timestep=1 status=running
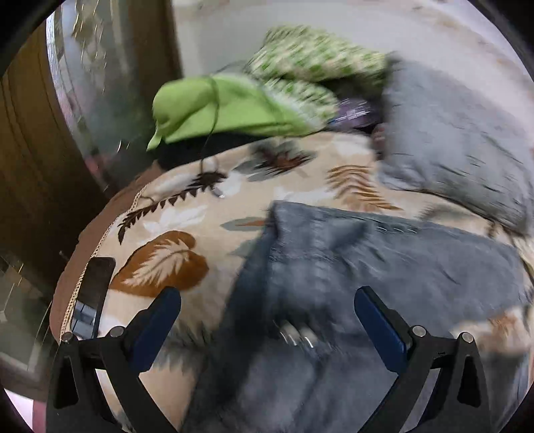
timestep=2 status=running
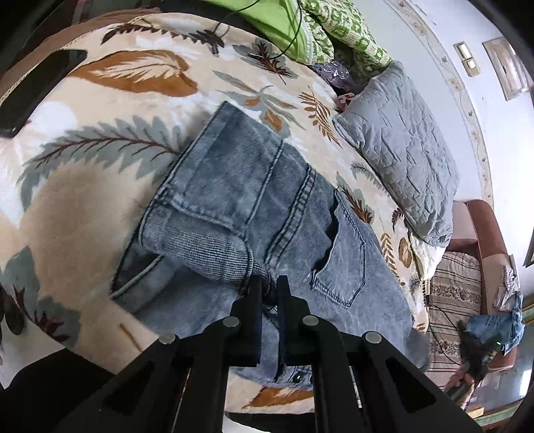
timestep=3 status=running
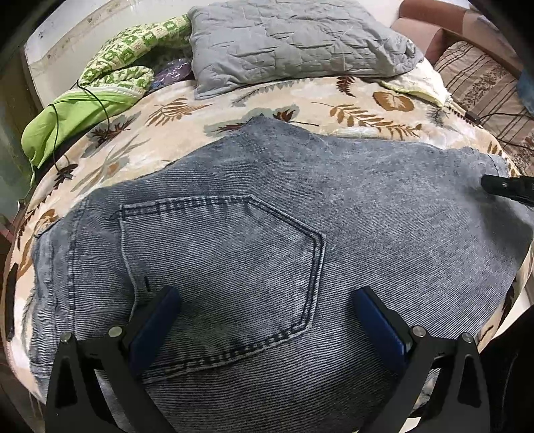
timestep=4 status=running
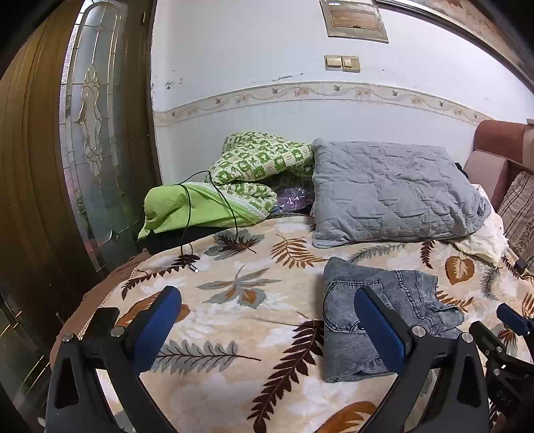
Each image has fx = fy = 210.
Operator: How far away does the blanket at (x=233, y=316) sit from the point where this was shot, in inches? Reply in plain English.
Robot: 13.1 inches.
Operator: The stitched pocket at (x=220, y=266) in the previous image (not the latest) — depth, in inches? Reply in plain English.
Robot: Depth: 4.7 inches.
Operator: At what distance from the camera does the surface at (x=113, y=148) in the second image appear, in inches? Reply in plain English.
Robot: Approximately 4.7 inches.
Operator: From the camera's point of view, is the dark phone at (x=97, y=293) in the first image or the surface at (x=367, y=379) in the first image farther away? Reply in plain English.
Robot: The dark phone at (x=97, y=293) in the first image is farther.
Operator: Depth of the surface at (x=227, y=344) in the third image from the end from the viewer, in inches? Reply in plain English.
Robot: Looks like 2.6 inches.
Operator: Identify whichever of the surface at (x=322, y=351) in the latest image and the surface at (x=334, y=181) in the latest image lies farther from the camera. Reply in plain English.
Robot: The surface at (x=334, y=181) in the latest image is further away.
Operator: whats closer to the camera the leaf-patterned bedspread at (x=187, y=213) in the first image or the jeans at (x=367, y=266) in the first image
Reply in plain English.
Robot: That would be the jeans.
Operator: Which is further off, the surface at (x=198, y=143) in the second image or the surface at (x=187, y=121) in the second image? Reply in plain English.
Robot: The surface at (x=187, y=121) in the second image is further.
